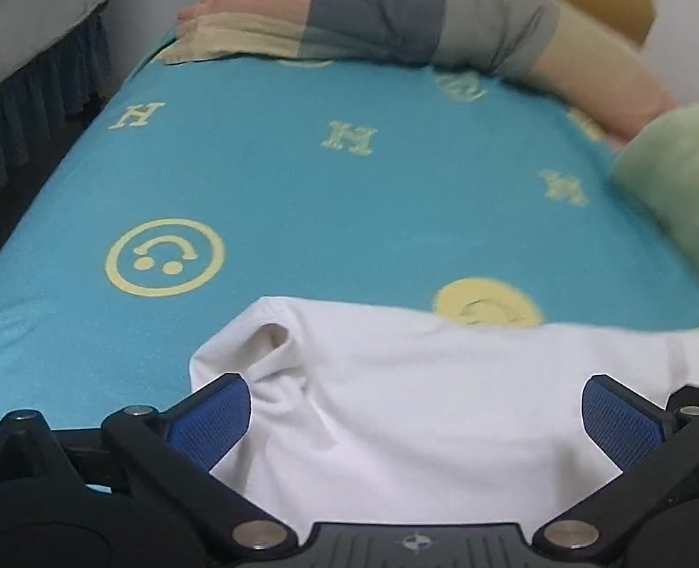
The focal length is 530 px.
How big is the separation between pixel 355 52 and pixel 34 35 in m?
0.458

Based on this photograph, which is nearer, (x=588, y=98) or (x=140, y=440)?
(x=140, y=440)

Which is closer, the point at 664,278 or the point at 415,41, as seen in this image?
the point at 664,278

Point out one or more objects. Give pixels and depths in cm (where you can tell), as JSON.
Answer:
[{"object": "striped pillow", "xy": [413, 13], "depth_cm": 55.4}, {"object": "turquoise bed sheet", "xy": [306, 198], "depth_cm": 37.2}, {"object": "grey cushion", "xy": [0, 27], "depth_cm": 53.9}, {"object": "white garment", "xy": [413, 398]}]

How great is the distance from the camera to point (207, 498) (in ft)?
0.238

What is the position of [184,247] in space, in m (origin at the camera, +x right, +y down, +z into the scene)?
(-0.103, -0.021, 0.320)

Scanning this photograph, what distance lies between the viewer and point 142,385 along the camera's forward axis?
0.244 m

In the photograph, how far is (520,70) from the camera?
585 mm

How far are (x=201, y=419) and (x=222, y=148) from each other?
327 millimetres

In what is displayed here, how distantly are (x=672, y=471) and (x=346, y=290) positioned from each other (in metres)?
0.249

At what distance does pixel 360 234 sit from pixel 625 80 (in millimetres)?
468

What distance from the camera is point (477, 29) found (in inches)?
22.34

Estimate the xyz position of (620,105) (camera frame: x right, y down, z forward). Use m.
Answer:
(0.334, -0.221, 0.571)

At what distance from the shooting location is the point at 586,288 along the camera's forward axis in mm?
344

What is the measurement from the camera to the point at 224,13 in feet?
1.728

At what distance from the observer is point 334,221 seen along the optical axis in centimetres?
35.8

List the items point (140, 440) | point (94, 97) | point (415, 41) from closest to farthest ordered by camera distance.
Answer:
point (140, 440) → point (415, 41) → point (94, 97)

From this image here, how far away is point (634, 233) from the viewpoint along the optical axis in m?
0.411
